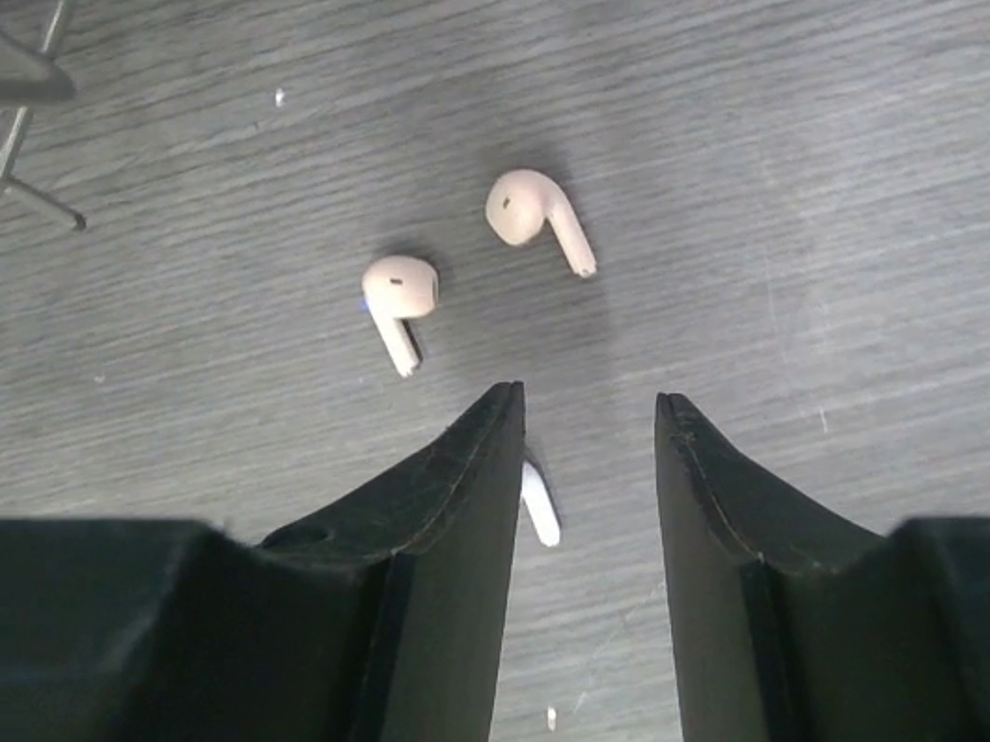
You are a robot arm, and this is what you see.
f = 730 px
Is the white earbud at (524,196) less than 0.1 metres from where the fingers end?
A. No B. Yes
B.
